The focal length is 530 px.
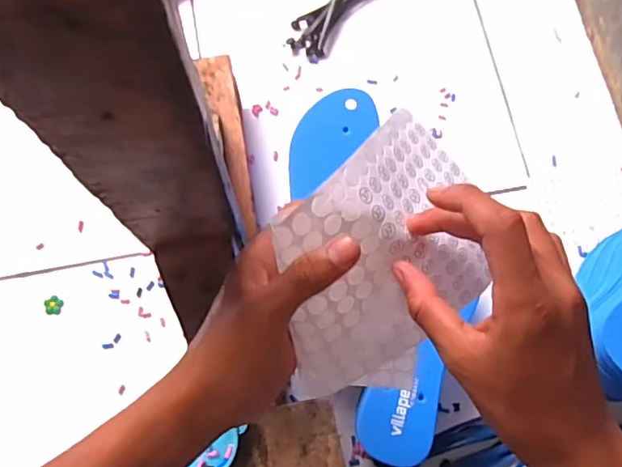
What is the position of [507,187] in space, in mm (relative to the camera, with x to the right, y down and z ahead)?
(252, -59, 683)

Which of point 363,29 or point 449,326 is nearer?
point 449,326

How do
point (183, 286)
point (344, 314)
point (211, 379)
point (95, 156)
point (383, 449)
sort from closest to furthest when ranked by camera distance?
point (95, 156)
point (211, 379)
point (344, 314)
point (183, 286)
point (383, 449)

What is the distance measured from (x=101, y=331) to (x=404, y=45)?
54.2cm

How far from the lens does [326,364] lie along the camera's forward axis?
31.6 centimetres

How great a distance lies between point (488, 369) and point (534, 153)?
0.509 m

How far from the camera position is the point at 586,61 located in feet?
2.382

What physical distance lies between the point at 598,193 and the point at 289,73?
1.407 feet

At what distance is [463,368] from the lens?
0.891 feet

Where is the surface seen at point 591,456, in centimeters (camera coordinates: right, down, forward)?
(13.2, 10.5, 25.1)

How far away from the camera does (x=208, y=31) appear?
0.733 meters

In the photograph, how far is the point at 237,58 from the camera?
718 mm

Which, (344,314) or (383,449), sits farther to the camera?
(383,449)

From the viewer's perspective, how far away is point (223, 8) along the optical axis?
74.4 cm

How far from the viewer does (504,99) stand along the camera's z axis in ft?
2.342

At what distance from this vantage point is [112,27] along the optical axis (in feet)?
0.545

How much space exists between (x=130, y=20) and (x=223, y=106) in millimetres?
480

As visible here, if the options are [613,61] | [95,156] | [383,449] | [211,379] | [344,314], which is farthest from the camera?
[613,61]

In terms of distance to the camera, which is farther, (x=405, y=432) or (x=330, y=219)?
(x=405, y=432)

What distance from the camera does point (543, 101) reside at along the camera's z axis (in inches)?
28.07

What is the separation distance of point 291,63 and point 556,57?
1.186ft

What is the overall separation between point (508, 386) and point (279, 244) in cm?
12.9

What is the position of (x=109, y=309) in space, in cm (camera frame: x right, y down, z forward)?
(-23.9, 9.0, 63.3)
